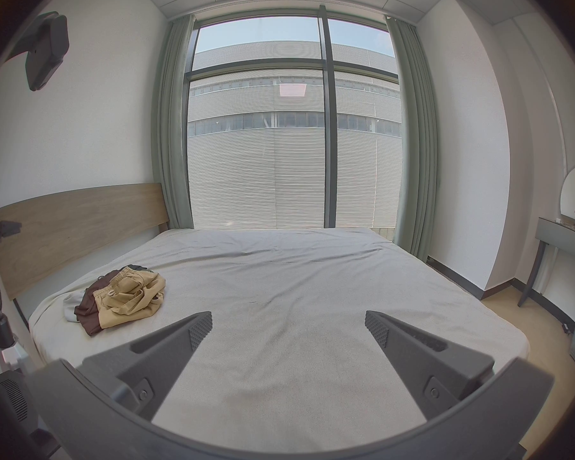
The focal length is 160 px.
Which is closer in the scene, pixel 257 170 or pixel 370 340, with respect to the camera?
pixel 370 340

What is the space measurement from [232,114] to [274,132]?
1.481ft

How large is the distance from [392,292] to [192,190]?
1.779 metres

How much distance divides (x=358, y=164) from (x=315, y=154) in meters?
0.416

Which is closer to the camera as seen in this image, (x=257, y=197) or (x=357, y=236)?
(x=357, y=236)

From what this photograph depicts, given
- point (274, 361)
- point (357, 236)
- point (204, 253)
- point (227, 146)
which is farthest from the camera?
point (227, 146)

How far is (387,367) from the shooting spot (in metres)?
0.270

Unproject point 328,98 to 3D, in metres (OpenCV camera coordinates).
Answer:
(0.370, -1.174, 1.219)

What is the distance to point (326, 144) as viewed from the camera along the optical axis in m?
1.407

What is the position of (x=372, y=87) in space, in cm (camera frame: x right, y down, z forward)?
(86.4, -144.0, 122.9)

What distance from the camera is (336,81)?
1220 millimetres

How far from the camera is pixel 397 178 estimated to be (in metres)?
1.412

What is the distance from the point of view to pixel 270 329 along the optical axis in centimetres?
42.5

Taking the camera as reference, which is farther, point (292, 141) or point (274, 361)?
point (292, 141)

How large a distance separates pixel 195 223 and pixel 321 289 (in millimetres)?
1486

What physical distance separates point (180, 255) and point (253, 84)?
1655mm

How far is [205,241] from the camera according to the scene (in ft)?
3.745

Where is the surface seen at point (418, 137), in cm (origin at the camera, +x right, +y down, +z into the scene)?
(123.4, -86.7, 116.9)

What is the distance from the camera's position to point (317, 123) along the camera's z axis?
1.401m

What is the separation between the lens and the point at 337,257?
0.879m

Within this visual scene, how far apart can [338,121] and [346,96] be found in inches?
11.88

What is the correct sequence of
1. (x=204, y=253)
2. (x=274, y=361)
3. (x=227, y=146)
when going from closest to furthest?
1. (x=274, y=361)
2. (x=204, y=253)
3. (x=227, y=146)

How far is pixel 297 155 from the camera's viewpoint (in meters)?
1.476
